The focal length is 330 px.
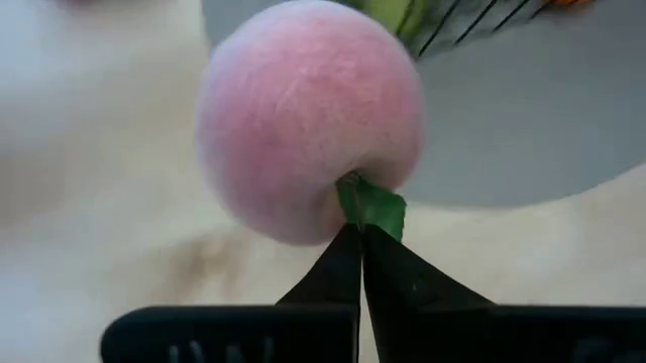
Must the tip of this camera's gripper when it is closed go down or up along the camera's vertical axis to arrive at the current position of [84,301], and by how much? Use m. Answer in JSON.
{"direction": "down", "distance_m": 0.054}

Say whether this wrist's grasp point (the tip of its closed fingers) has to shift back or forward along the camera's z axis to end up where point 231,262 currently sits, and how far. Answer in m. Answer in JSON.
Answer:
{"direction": "forward", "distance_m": 0.102}

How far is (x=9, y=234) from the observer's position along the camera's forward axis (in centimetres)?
20.9

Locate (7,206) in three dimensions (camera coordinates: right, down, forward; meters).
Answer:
(-0.211, 0.015, 0.214)

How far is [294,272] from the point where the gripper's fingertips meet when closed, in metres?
0.113

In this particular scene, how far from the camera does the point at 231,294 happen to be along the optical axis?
0.206 metres

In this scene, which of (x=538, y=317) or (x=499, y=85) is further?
(x=499, y=85)

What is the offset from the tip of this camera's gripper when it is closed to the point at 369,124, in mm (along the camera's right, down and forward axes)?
(6, -41, 9)

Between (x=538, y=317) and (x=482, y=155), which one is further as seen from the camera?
(x=482, y=155)

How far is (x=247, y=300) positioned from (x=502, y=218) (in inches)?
7.12

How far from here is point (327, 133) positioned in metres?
0.115

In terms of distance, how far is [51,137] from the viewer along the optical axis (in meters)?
0.228

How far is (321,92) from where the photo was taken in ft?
0.372

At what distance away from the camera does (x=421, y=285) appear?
65mm

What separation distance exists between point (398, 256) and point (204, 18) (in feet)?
0.871

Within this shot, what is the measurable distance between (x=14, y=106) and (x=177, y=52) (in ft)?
0.392

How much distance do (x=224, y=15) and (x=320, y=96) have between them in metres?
0.202

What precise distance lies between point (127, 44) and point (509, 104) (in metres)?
0.300

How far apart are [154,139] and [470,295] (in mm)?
233

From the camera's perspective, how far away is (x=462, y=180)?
23.3 cm

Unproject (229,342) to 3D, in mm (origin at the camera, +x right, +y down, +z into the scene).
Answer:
(-10, 17, 35)

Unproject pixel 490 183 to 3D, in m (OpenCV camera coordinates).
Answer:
(0.118, -0.001, 0.233)

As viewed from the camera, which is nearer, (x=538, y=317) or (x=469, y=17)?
(x=538, y=317)

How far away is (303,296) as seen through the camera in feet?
0.201

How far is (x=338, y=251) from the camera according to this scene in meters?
0.084
